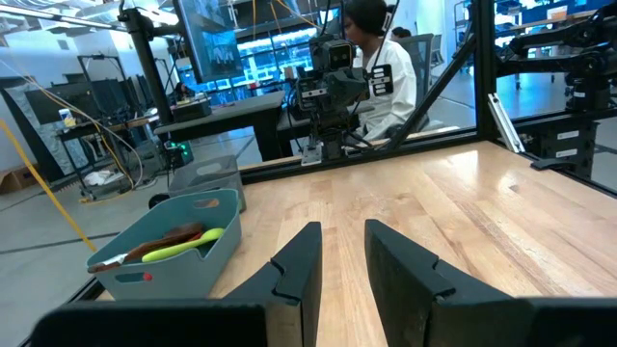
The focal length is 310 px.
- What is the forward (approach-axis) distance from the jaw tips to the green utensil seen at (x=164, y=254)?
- Something like 8 in.
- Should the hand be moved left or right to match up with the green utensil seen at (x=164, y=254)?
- Hmm, left.
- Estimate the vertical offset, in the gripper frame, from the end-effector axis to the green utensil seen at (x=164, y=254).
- It's 6 in down in the gripper's frame.
